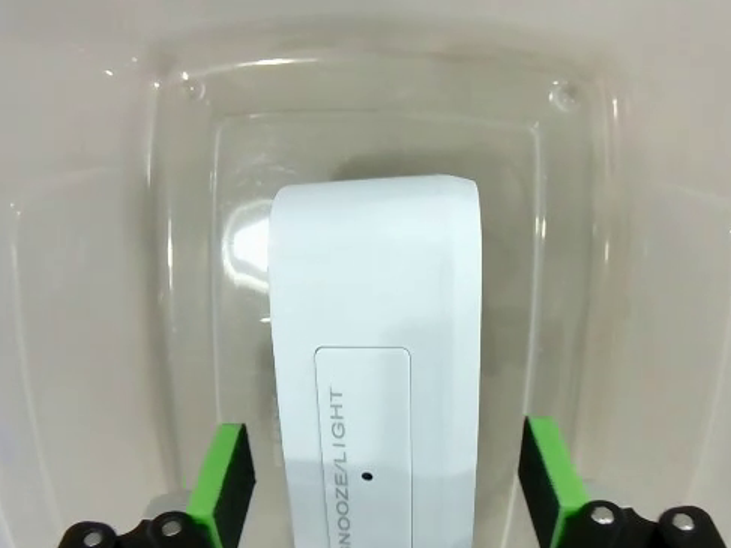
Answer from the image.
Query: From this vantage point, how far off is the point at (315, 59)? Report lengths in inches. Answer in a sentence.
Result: Along the camera's viewing axis, the point at (315, 59) is 7.0 inches out.
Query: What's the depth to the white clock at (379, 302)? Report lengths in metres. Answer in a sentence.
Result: The white clock at (379, 302) lies at roughly 0.117 metres from the camera.
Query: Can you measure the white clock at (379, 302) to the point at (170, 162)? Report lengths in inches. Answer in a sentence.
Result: A straight line from the white clock at (379, 302) to the point at (170, 162) would be 4.5 inches long.
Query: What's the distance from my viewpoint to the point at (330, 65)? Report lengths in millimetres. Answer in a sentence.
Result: In this image, the depth of the point at (330, 65) is roughly 178 millimetres.
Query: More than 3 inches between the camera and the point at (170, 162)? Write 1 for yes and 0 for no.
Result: 1
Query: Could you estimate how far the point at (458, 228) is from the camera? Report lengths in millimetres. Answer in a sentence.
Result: Measured from the camera, the point at (458, 228) is 113 millimetres away.
